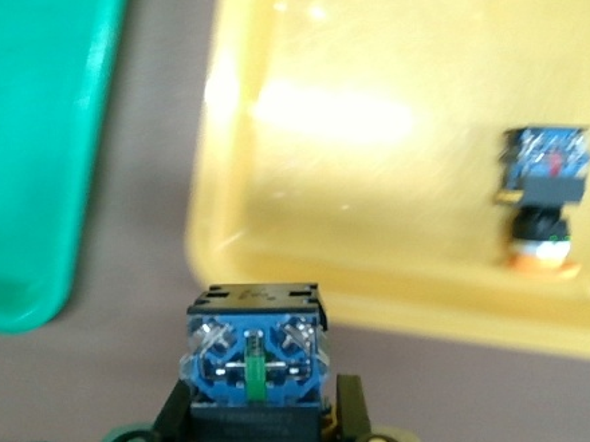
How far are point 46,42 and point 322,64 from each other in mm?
146

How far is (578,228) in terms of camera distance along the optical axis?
0.954 feet

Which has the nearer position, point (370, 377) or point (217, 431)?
point (217, 431)

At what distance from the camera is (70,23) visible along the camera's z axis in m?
0.272

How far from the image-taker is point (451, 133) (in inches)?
11.12

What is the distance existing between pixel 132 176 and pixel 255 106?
0.254ft

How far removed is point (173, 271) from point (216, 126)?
3.41 inches

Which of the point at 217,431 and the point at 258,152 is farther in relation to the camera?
the point at 258,152

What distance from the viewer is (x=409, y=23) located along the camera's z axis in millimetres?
275

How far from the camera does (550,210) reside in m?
0.265

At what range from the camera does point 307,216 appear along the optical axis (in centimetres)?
28.7

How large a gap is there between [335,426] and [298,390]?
1.4cm

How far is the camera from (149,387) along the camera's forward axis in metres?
0.301

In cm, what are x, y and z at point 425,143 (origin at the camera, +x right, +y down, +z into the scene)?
(7.2, -4.2, 28.3)

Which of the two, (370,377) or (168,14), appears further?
(370,377)

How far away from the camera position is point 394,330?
11.73 inches

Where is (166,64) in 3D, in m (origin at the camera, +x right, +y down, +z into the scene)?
(-0.068, -0.083, 0.277)
